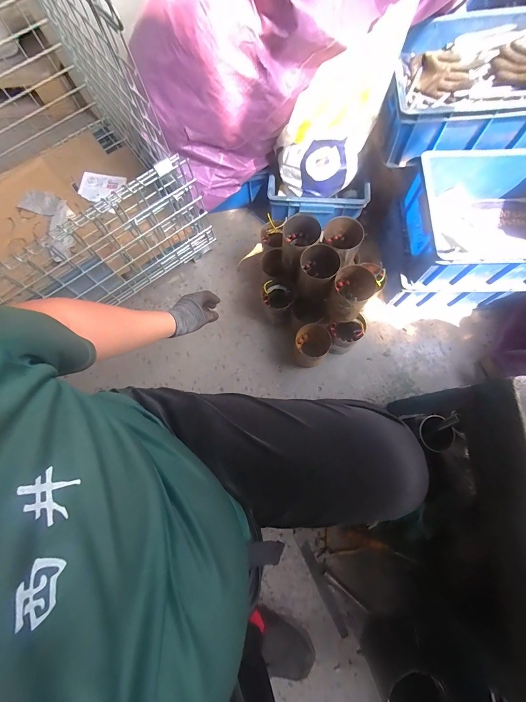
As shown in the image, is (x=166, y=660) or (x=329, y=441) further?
(x=329, y=441)

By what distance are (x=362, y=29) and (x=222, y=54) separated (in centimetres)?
27.4

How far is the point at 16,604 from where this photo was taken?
147 mm

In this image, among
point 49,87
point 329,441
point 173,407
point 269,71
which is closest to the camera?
point 329,441

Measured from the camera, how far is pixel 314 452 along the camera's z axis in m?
0.37

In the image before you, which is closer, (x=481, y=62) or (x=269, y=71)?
(x=269, y=71)

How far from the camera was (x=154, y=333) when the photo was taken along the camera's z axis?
0.57 metres

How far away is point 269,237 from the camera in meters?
0.87

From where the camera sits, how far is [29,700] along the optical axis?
5.80 inches

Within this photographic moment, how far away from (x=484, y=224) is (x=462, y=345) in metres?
0.34

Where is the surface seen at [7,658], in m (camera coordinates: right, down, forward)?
(-0.122, 0.148, 0.141)

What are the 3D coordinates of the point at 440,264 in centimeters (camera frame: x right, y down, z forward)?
(40.8, -19.7, 67.2)

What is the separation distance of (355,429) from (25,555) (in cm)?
33.0

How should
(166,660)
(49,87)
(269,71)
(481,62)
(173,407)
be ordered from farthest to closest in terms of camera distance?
(49,87) > (481,62) > (269,71) > (173,407) > (166,660)

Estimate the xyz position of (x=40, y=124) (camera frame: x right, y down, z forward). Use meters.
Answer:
(-0.683, -0.697, 0.900)

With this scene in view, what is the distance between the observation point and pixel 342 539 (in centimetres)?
73.7

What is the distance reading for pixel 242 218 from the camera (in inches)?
39.24

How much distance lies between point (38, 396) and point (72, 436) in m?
0.04

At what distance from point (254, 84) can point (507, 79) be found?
572 mm

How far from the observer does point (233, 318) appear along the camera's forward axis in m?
0.92

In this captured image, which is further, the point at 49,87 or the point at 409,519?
the point at 49,87

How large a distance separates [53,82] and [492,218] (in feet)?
4.22

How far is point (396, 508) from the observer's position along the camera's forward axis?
13.89 inches
